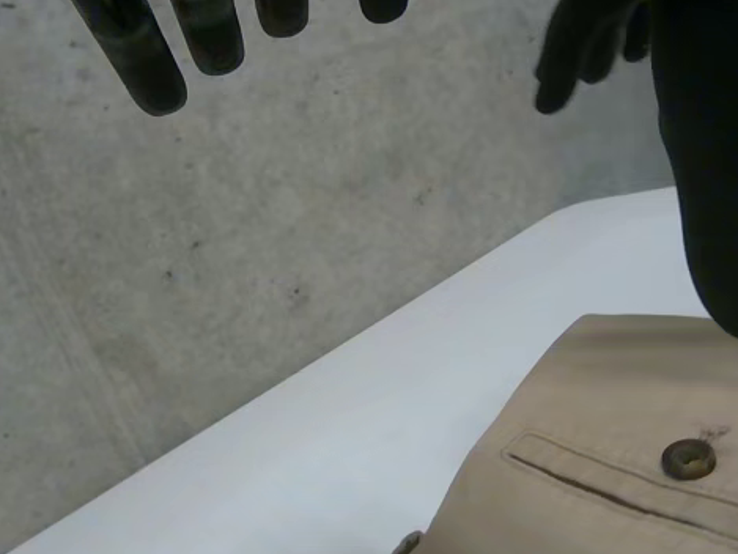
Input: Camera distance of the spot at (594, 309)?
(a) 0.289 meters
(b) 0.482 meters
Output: (b) 0.482 meters
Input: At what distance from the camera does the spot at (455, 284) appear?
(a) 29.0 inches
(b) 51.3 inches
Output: (a) 29.0 inches
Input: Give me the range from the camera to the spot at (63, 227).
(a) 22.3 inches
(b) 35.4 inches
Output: (a) 22.3 inches
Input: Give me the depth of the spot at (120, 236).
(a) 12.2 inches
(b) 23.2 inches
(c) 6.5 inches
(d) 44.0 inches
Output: (b) 23.2 inches
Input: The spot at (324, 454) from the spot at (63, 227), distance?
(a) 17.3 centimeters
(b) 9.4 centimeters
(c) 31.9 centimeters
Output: (c) 31.9 centimeters
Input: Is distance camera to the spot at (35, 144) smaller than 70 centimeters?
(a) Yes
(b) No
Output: (a) Yes
